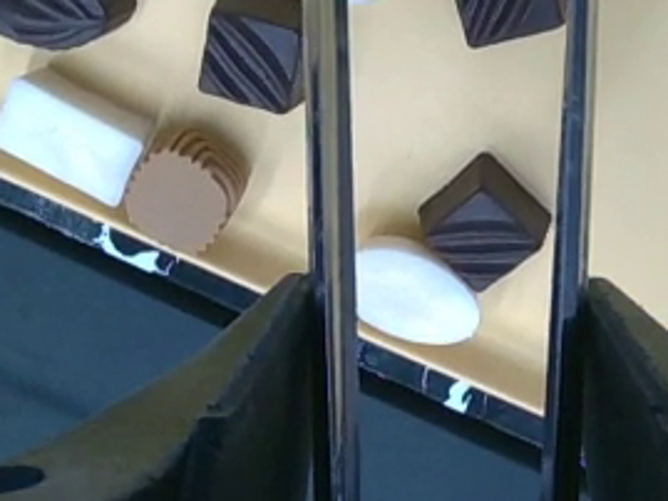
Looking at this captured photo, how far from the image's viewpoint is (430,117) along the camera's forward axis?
0.248m

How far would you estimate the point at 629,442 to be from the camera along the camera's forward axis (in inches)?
3.90

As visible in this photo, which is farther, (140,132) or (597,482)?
(140,132)

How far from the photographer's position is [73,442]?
92 mm

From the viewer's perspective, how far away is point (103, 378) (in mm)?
316

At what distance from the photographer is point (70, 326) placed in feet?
1.010

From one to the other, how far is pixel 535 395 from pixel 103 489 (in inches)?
8.50

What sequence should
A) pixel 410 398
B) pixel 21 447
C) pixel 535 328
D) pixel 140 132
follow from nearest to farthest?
pixel 140 132, pixel 535 328, pixel 410 398, pixel 21 447

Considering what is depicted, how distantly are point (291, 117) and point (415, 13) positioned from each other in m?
0.044

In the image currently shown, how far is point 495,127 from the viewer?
246 millimetres

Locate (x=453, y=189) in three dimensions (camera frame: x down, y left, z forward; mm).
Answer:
(-16, -31, 252)

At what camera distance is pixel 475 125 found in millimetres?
247

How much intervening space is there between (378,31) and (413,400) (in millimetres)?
118

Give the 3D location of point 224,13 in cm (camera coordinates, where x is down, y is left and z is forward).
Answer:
(-5.6, 2.5, 23.1)

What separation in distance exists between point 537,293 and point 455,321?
27 mm

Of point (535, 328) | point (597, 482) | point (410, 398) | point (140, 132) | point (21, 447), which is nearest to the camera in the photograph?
point (597, 482)

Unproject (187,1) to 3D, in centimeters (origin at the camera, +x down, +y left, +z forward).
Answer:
(-6.3, 3.6, 24.6)

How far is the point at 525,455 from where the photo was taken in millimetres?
302

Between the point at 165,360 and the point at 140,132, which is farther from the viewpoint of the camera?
the point at 165,360

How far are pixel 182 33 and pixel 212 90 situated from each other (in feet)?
0.067

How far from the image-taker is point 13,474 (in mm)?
82

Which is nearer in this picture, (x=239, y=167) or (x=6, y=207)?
(x=239, y=167)

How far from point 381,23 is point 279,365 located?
0.473ft
